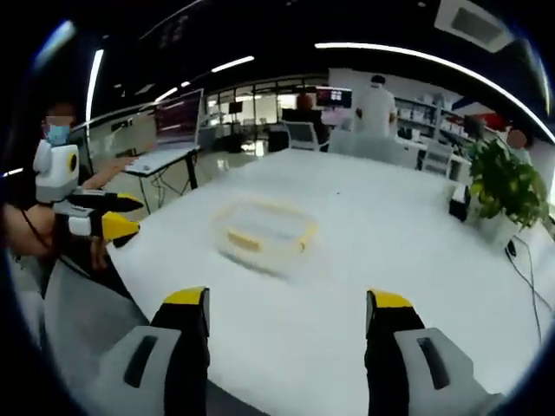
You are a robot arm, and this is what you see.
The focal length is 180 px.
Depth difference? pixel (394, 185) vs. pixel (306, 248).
29.0 cm.

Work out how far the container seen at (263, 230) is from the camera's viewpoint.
42.0 cm.

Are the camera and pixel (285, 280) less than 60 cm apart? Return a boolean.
True

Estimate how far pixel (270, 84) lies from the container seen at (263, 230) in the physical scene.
635.0 cm.

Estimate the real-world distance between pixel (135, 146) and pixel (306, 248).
632.5 cm.

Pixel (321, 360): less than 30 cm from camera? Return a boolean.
True

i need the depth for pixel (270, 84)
509.3 cm.

